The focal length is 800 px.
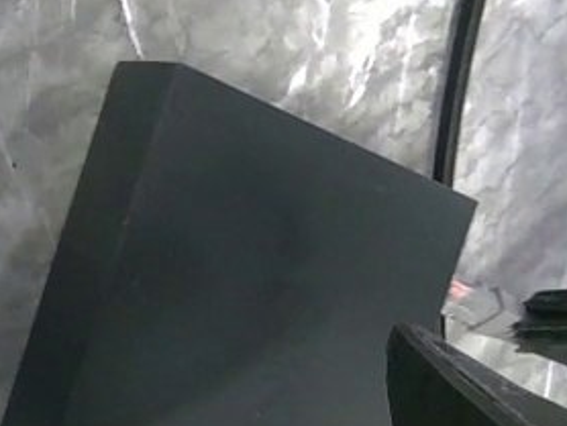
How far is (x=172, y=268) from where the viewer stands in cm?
15.8

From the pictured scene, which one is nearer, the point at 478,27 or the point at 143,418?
the point at 143,418

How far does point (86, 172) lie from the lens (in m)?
0.167

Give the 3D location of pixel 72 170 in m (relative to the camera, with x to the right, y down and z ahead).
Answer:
(-0.045, -0.009, 0.169)

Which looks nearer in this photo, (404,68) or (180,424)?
(180,424)

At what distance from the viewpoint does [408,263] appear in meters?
0.202

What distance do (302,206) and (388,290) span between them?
3.7cm

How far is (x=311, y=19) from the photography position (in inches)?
7.99

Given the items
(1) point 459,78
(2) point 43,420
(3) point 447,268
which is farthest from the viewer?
(1) point 459,78

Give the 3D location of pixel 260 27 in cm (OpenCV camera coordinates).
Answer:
(-0.6, -4.4, 19.3)

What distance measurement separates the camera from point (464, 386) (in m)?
0.112

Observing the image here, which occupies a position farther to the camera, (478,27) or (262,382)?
(478,27)

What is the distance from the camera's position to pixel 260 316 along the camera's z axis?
0.175m

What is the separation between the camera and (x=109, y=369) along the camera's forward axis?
0.153 metres

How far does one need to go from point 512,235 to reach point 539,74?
0.052 m

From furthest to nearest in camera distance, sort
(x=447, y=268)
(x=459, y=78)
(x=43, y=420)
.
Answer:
(x=459, y=78), (x=447, y=268), (x=43, y=420)

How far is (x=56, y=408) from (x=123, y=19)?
8.3cm

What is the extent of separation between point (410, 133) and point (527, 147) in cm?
5.4

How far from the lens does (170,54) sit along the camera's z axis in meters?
0.179

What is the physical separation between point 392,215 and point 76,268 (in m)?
0.078

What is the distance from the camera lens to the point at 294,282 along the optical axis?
18.0 cm

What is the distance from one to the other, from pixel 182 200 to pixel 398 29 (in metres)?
0.094

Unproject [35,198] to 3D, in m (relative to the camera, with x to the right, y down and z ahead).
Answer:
(-0.052, -0.003, 0.165)
